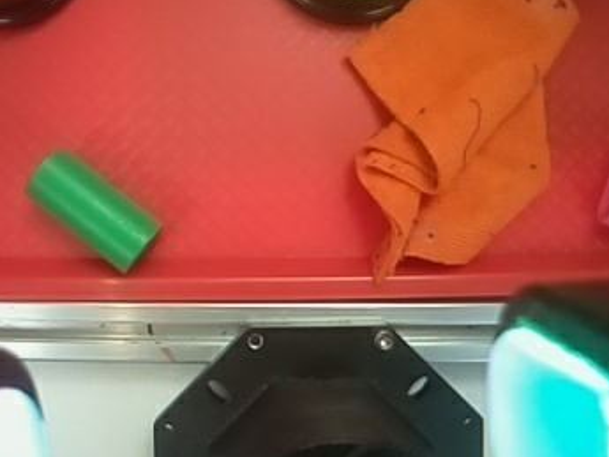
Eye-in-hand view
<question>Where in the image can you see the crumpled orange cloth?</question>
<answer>(463, 113)</answer>
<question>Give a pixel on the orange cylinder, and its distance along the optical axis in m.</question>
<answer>I'd need a view that shows the orange cylinder, and this one doesn't.</answer>
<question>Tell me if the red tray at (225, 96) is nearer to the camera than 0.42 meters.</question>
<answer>Yes</answer>
